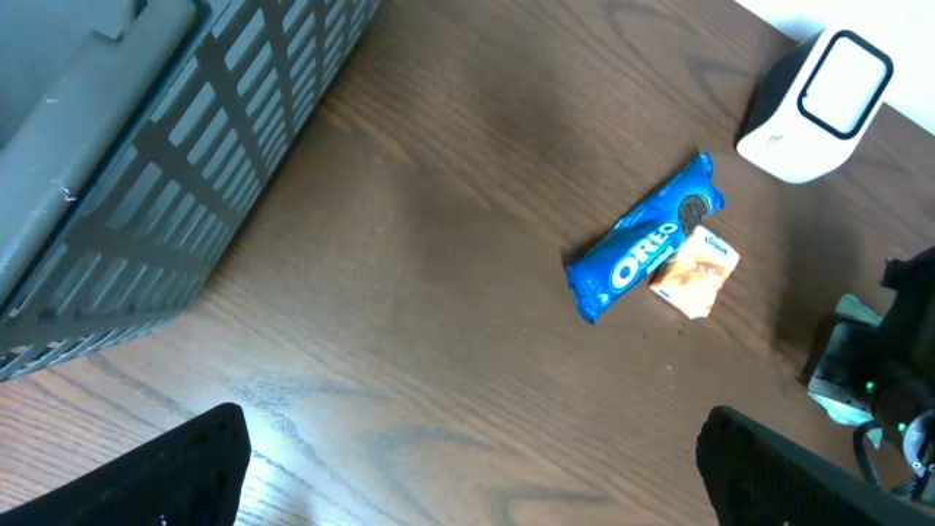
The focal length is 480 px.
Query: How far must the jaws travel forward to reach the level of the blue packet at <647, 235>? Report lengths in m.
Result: 0.310
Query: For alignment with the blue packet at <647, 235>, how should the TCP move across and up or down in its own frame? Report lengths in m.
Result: right: 0.154, then down: 0.087
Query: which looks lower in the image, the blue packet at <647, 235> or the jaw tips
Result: the jaw tips
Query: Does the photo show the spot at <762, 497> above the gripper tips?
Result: no
